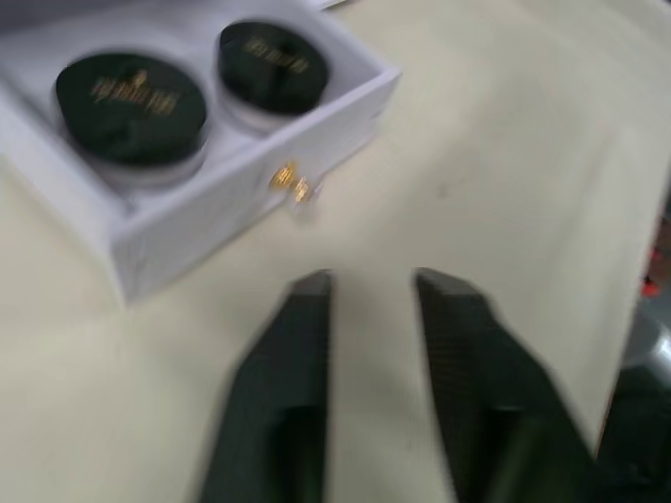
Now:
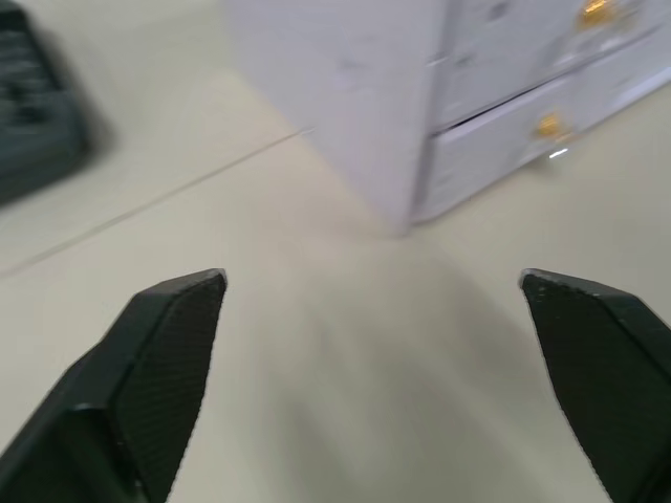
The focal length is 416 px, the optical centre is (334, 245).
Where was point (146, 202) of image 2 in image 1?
out of view
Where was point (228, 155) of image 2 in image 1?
out of view
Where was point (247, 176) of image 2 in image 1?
out of view
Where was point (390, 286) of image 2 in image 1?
out of view
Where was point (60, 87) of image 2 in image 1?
out of view
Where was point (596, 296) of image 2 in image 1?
on the gripper
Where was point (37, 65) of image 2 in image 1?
out of view
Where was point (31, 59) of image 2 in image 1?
out of view
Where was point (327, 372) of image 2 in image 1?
out of view
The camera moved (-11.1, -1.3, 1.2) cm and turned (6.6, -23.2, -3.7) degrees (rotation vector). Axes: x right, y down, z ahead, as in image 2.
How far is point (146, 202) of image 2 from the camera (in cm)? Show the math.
Same point in image 1: out of view, so can't triangulate
Depth by eye ≈ 22.8 cm
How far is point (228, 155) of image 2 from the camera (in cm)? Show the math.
Same point in image 1: out of view, so can't triangulate
Depth by eye ≈ 25.0 cm
